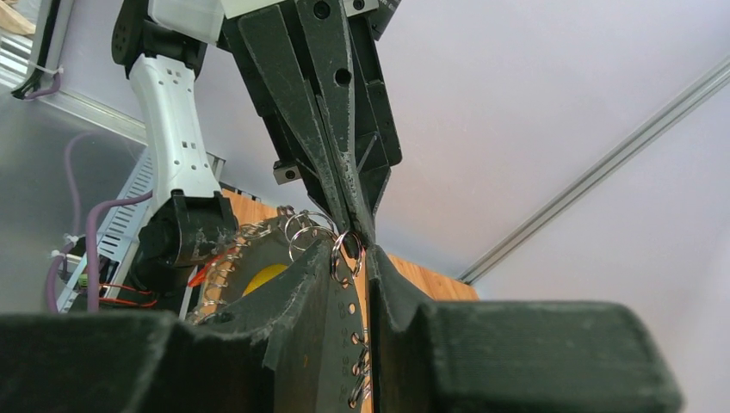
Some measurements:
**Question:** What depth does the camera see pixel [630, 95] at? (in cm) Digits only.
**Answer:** 74.9

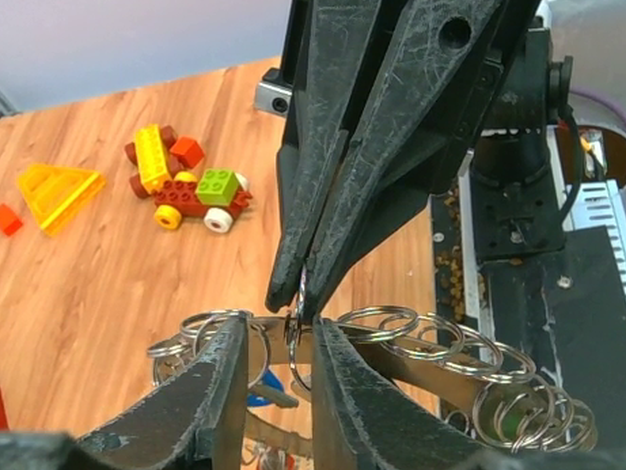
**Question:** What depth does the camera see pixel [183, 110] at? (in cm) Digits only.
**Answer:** 76.3

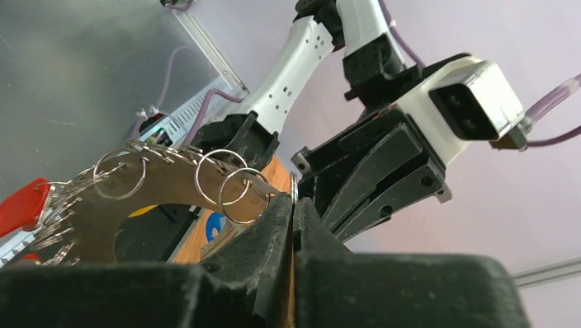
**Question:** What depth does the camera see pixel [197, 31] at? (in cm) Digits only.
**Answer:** 74.1

